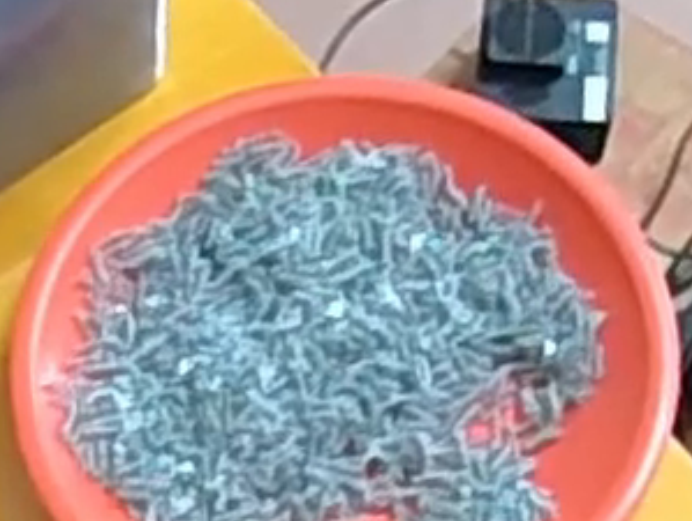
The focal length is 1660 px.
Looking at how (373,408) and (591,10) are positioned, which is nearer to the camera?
(373,408)

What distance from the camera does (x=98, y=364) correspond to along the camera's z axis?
0.51 m

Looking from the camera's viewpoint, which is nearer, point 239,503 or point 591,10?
point 239,503

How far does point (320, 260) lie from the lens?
20.76 inches

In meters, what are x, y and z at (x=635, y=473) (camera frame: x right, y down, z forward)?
(0.084, 0.062, 0.481)

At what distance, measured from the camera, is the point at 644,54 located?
3.083 feet

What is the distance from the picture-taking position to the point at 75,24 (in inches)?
21.32

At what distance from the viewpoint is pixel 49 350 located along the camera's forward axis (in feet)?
1.66

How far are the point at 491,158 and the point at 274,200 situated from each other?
7.2 cm

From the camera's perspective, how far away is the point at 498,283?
52.7cm

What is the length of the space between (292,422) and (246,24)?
0.18 meters

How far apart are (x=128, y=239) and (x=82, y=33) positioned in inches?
2.83

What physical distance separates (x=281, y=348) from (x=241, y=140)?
0.264 ft

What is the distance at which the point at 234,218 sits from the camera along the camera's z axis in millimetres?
539

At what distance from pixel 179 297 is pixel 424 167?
0.300ft

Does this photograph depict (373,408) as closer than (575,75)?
Yes

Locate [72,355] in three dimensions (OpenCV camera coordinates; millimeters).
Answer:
(-84, 29, 509)

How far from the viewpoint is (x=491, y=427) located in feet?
1.66

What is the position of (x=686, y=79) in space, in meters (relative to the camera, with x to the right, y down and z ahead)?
(0.187, -0.099, 0.925)

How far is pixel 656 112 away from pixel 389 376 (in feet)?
1.48

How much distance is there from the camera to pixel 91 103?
0.58 meters
